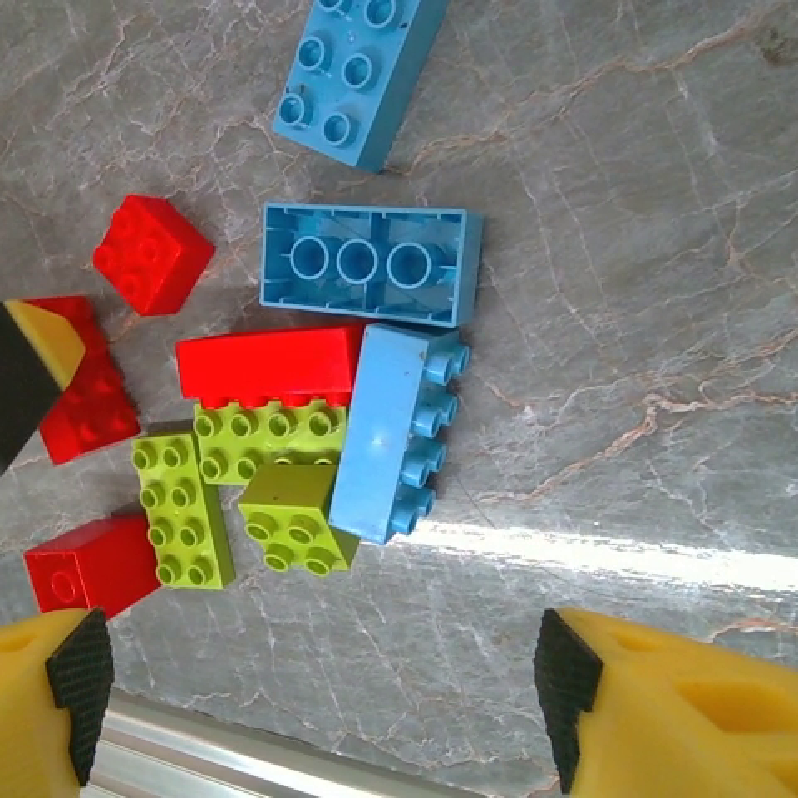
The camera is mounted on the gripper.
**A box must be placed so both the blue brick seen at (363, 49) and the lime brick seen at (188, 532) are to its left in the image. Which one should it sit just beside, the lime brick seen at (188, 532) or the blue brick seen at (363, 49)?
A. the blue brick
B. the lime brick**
A.

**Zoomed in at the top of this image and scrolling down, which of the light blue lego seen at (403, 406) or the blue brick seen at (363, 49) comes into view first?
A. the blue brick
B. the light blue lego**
A.

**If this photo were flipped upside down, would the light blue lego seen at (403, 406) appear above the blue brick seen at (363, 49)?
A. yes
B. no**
A.

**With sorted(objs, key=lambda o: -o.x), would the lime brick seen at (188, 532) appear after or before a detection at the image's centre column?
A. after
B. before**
A.

